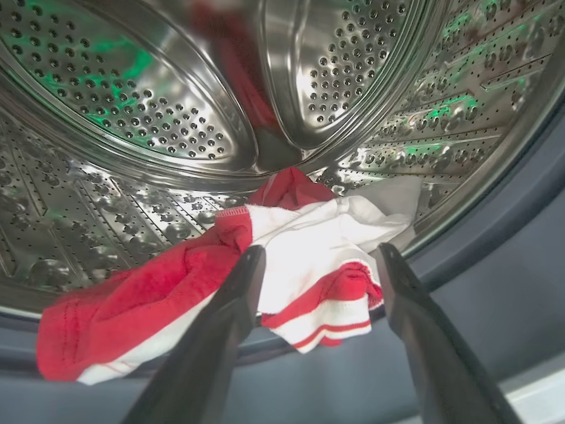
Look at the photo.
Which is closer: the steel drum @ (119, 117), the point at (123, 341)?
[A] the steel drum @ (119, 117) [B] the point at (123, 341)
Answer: [B] the point at (123, 341)
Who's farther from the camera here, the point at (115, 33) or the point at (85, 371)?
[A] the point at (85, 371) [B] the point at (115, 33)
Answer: [B] the point at (115, 33)
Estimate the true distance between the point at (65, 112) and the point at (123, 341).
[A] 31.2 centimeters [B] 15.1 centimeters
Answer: [A] 31.2 centimeters
